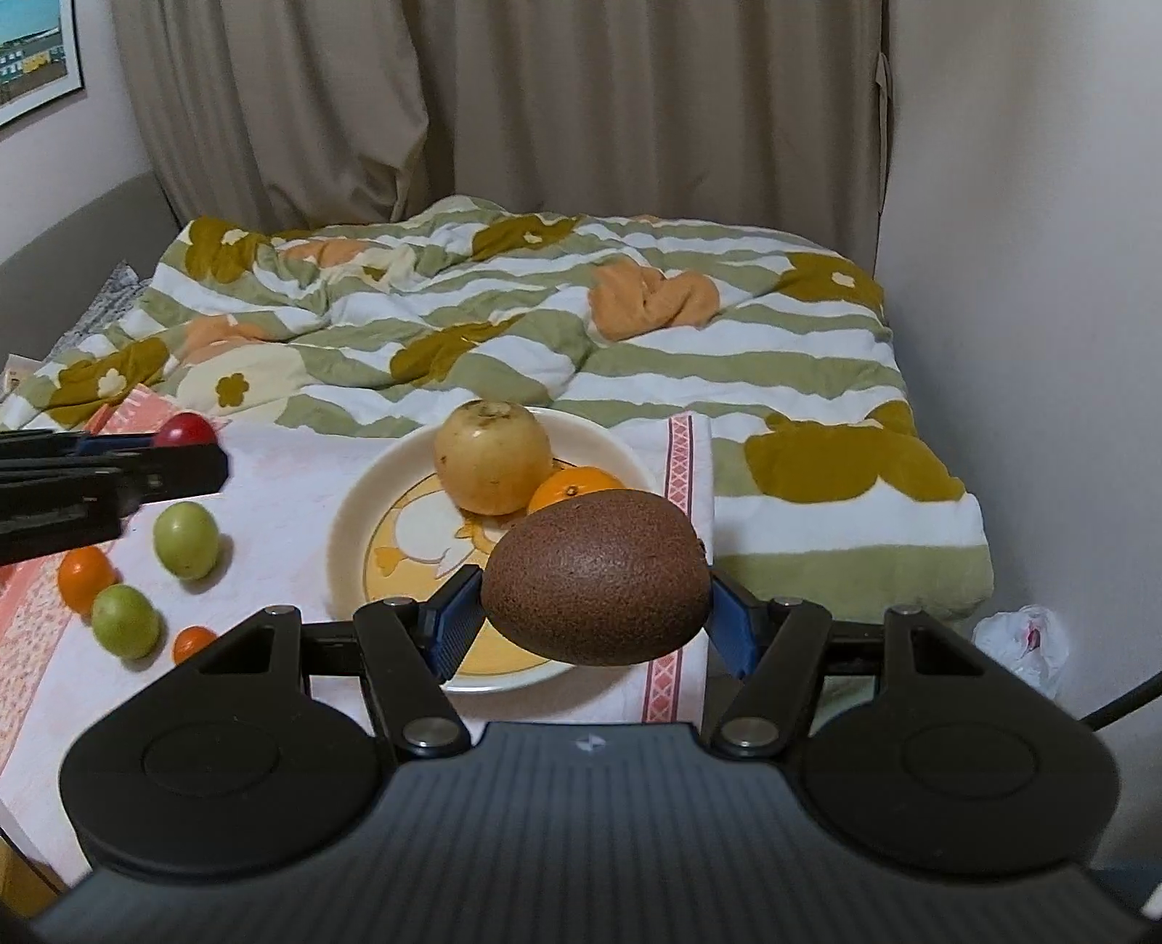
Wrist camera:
Moving the brown kiwi toward the pink cloth near x=291, y=494: is that a move to the left or to the right in this view? Format: JSON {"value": "left"}
Find the yellow fruit near x=494, y=456 in the image. Is the pink cloth near x=291, y=494 to the right or left of it? Format: JSON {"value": "left"}
Can you confirm whether the yellow fruit near x=494, y=456 is narrower than 5.3 centimetres? Format: JSON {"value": false}
If the brown kiwi stays put, does the yellow fruit near x=494, y=456 need a nudge closer to the camera or farther from the camera to meet it? Format: JSON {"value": "closer"}
Can you tell whether the pink cloth near x=291, y=494 is farther from the camera or closer to it than the brown kiwi? Format: JSON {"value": "farther"}
